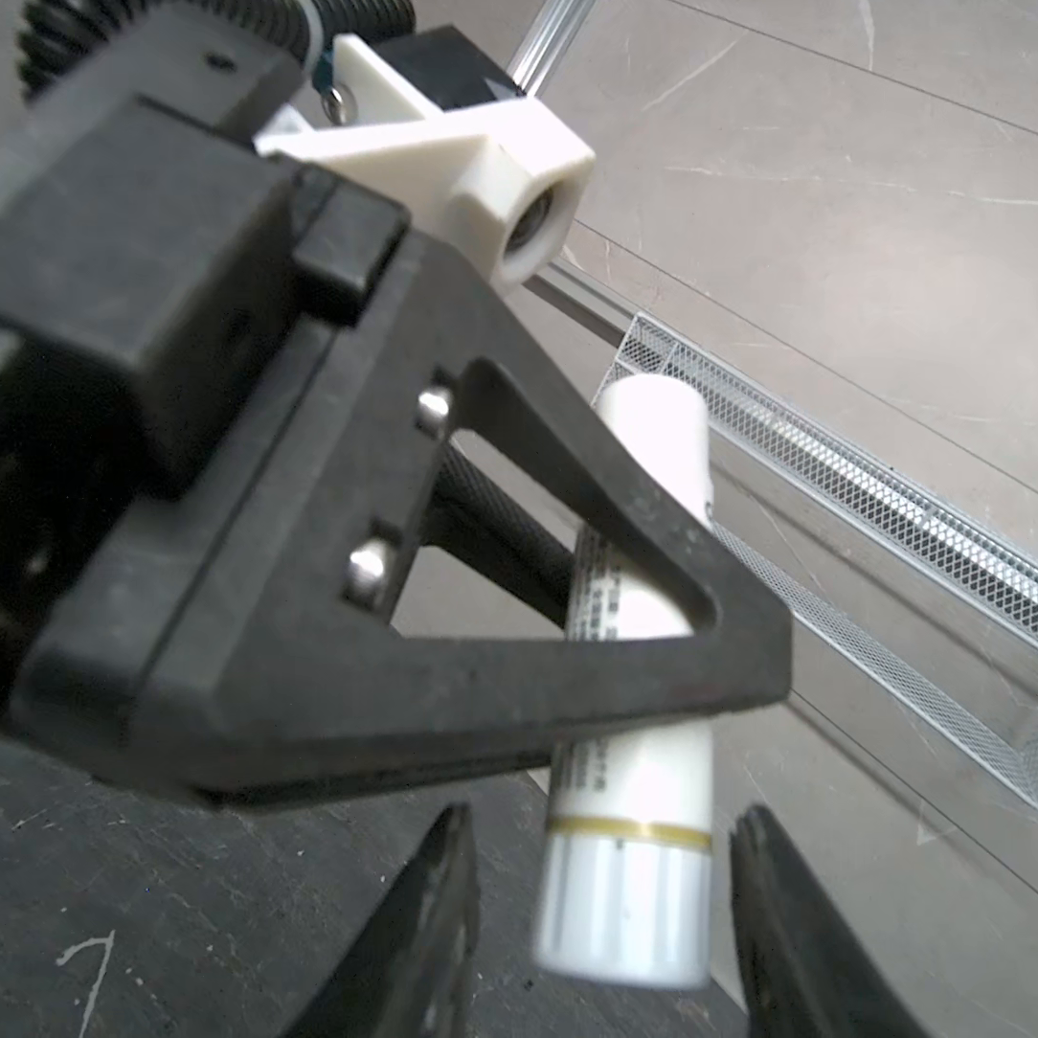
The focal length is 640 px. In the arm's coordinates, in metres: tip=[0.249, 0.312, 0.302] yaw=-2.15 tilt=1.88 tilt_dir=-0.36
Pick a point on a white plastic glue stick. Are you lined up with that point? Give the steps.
White plastic glue stick: pixel (626, 876)
Spot straight below the gripper: (601, 832)
Error right in the picture ≈ 0.003 m
Error up in the picture ≈ -0.009 m
Picture right, in the arm's axes = (cos(yaw), sin(yaw)) = (cos(-2.15), sin(-2.15)) = (-0.547, -0.837)
Picture up, in the arm's axes = (-sin(yaw), cos(yaw)) = (0.837, -0.547)
Move = error right * picture right + error up * picture up = 0.003 * (-0.547, -0.837) + (-0.009) * (0.837, -0.547) = (-0.009, 0.002) m
Goal = tip + move = (0.249, 0.312) + (-0.009, 0.002) = (0.240, 0.314) m
Length of the move = sqrt((-0.009)^2 + 0.002^2) = 0.009 m
Lined up (within 0.02 m)? 0.009 < 0.02, so yes
